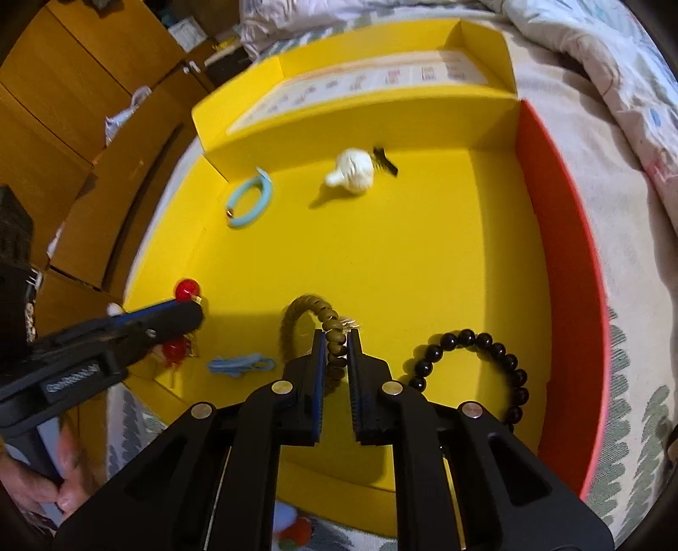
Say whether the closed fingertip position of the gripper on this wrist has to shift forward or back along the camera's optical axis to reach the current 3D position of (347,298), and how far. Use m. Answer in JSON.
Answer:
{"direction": "forward", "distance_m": 0.033}

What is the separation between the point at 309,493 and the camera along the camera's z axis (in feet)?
0.335

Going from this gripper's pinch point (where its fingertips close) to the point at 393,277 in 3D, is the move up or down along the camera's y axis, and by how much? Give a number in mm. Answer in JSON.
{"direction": "up", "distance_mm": 34}

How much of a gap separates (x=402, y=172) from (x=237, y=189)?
0.174m

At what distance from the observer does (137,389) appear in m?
0.152

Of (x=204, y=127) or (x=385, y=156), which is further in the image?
(x=204, y=127)

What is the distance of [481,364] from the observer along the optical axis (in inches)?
4.51

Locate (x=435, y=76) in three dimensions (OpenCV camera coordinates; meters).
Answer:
(0.092, -0.179, 0.176)

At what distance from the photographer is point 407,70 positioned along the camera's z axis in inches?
7.94

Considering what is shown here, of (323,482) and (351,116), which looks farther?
(351,116)

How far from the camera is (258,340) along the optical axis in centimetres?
17.4

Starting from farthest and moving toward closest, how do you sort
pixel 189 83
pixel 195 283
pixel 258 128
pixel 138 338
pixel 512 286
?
pixel 189 83, pixel 258 128, pixel 195 283, pixel 512 286, pixel 138 338

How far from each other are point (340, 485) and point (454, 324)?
0.110 meters

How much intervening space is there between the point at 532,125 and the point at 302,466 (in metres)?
0.261

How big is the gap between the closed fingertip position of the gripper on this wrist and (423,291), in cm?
5.9

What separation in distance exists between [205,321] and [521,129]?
11.84 inches

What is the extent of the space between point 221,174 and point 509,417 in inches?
13.80

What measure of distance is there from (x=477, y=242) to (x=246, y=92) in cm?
35.4

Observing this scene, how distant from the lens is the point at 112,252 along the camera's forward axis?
67.1 cm

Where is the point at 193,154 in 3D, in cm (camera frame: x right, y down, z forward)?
(-24.7, -20.7, 37.8)

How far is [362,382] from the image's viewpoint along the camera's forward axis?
82mm

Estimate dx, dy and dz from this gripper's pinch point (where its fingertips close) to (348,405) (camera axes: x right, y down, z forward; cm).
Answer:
(0.7, 3.7, 0.3)

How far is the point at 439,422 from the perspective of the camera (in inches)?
2.59

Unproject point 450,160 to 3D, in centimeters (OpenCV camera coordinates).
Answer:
(9.3, -9.0, 18.3)

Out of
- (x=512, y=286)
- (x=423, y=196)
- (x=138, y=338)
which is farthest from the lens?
(x=423, y=196)

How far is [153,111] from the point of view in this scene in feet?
2.334
